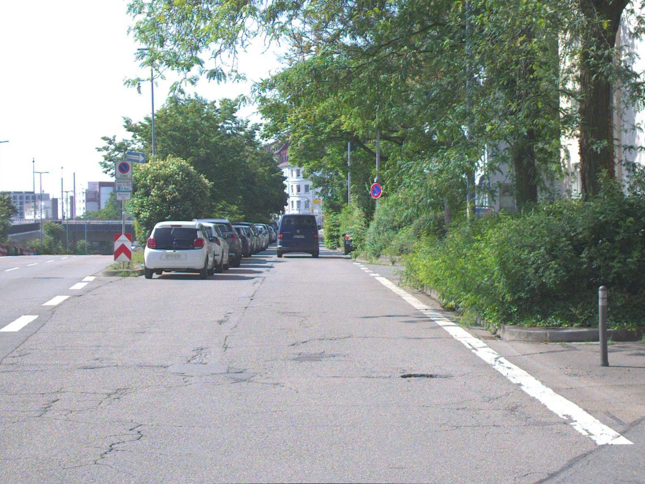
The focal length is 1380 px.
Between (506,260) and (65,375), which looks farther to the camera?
(506,260)

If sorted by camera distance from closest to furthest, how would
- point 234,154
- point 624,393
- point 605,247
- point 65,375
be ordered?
1. point 624,393
2. point 65,375
3. point 605,247
4. point 234,154

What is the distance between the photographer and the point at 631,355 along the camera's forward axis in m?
15.3

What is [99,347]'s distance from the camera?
51.9ft

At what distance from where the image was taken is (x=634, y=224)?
17715 millimetres

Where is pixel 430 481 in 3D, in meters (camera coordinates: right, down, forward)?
(0.62, 1.36, 7.89)

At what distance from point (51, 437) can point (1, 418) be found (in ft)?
3.33

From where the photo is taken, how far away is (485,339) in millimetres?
16976

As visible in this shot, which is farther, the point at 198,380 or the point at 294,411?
the point at 198,380

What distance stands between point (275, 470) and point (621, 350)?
8382mm

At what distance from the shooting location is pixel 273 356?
15069 millimetres

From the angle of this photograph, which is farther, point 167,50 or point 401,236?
point 401,236

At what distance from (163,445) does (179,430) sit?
0.67 m

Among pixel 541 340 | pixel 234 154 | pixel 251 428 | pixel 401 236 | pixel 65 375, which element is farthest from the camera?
pixel 234 154

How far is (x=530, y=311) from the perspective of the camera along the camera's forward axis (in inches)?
702

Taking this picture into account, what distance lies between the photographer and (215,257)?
35416 mm

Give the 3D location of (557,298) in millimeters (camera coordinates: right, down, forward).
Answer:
(3028, 721, 17793)

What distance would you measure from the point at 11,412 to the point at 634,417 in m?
4.73

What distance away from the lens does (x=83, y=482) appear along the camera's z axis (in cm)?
771

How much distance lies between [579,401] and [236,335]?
7.02 meters

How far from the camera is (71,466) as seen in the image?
8318mm

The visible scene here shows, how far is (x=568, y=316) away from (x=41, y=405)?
834 cm

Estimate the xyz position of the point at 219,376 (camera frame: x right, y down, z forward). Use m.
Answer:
(-0.99, 1.28, 13.24)
